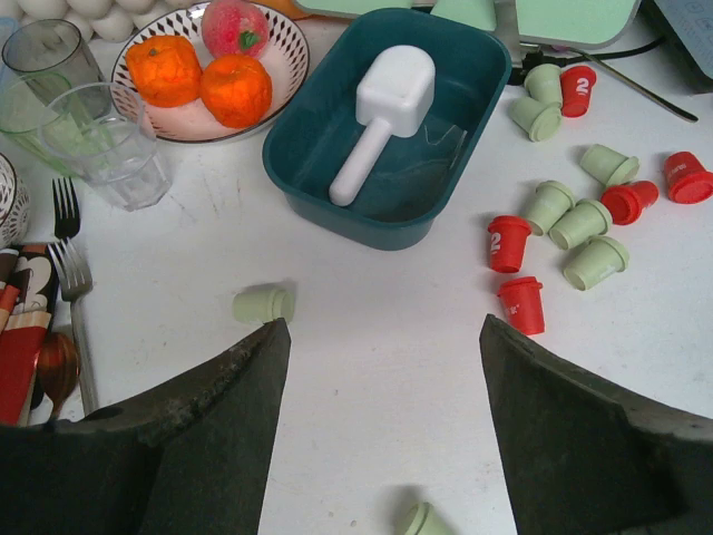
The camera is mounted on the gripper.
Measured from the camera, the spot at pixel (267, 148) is 36 centimeters away.
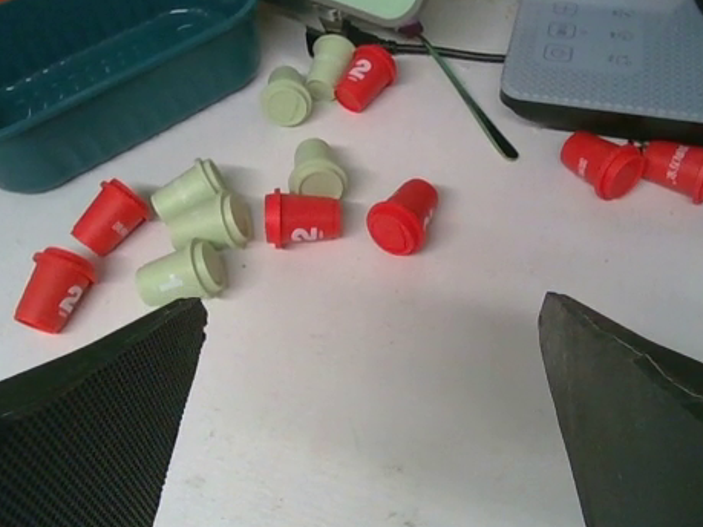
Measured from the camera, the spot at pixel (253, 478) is 29 centimeters away.
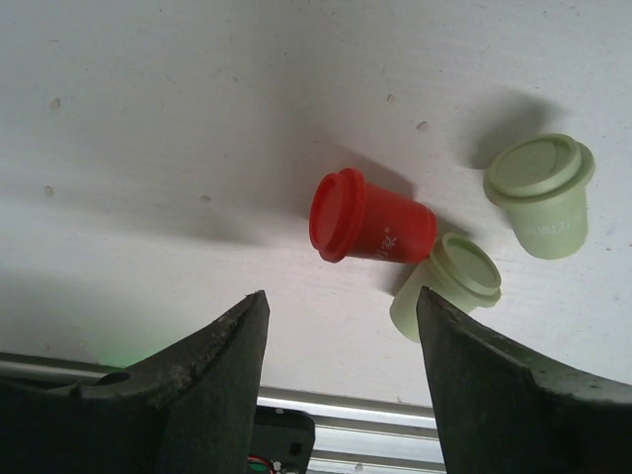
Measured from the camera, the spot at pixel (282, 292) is 19 centimeters away.
